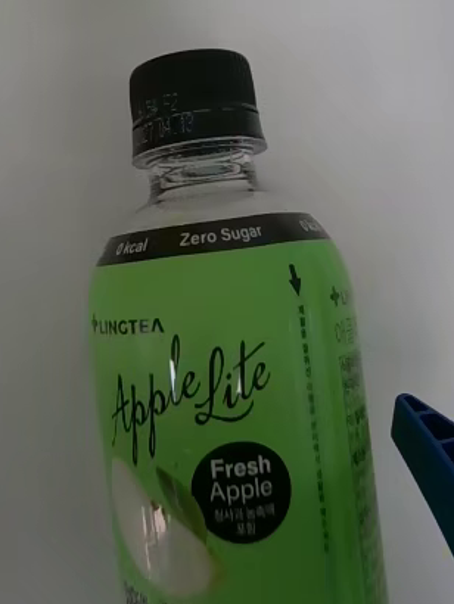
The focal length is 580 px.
Give the pixel coordinates of the green bottle.
(235, 441)

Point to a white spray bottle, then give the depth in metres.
can't see any white spray bottle

How much distance separates the camera from the surface at (391, 545)? Give it in metres. A rough figure will do.
0.19

